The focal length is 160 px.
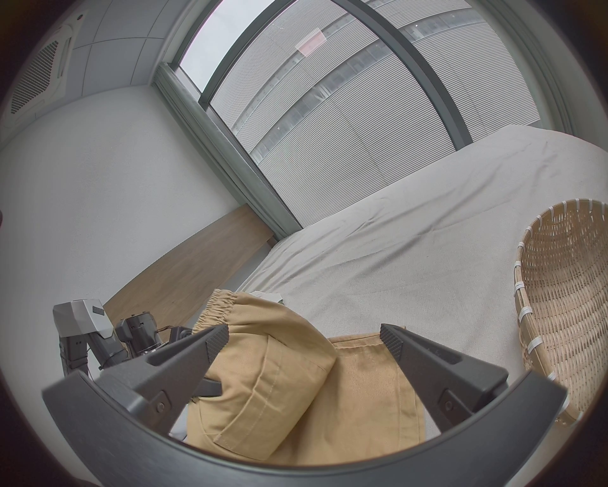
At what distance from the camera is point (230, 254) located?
3.784 ft

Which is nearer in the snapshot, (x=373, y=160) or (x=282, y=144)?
(x=373, y=160)

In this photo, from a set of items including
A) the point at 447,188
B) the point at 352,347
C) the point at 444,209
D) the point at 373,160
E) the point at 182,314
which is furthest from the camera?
the point at 373,160

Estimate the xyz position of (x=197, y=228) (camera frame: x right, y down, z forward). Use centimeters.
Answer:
(-80.1, -12.1, 110.1)

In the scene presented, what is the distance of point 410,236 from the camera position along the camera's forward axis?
1.273ft

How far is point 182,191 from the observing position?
108.2cm

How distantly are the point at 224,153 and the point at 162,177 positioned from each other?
0.534m

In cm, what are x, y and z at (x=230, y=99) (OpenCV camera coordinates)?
(-64.3, -127.8, 107.8)

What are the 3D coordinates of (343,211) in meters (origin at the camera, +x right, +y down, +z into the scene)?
(0.263, -0.219, 1.054)

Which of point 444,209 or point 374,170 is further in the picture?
point 374,170

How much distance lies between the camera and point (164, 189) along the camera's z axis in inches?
38.12

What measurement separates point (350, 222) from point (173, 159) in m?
1.493

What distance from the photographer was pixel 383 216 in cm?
59.1

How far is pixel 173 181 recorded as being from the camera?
1.038 m

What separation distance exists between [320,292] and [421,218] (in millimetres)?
368

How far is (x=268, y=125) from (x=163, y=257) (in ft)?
3.990

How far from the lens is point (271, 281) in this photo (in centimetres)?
77.8

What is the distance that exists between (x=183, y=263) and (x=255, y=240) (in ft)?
1.965

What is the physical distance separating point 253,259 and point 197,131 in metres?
1.262

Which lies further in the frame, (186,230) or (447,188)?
(186,230)

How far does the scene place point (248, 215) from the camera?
1406mm

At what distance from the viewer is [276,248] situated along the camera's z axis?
132.9cm

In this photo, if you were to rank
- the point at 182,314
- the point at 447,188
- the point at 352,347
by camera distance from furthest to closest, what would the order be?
the point at 182,314 → the point at 447,188 → the point at 352,347
